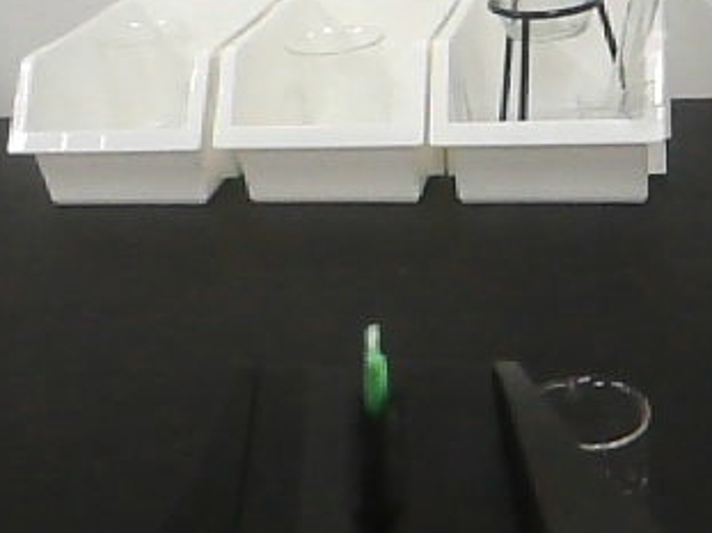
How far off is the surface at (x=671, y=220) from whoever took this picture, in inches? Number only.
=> 28.8
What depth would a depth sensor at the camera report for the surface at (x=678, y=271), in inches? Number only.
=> 26.6
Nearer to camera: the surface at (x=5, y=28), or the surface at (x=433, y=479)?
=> surface at (x=433, y=479)
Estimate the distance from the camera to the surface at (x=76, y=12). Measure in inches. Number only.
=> 40.7
